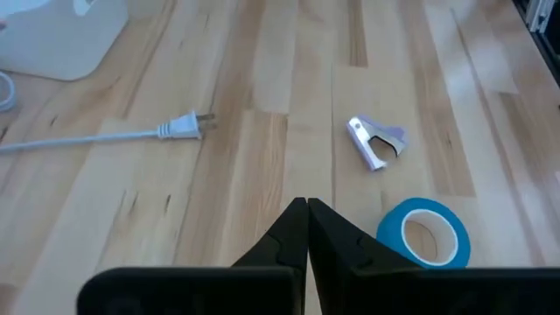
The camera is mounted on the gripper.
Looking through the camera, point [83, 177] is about 23.8 cm away.
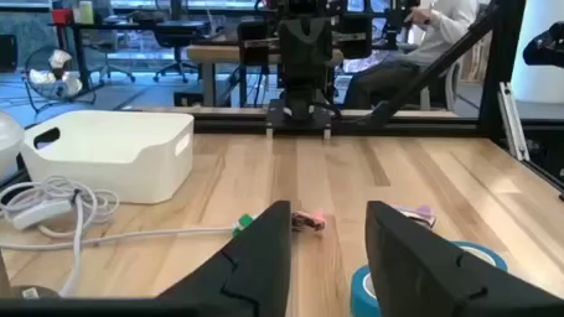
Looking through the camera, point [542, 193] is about 53.5 cm away.
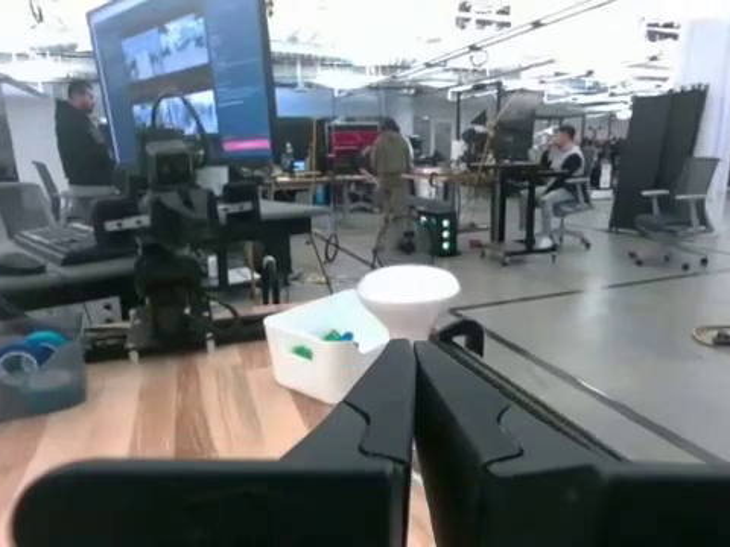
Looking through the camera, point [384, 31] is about 516.6 cm away.
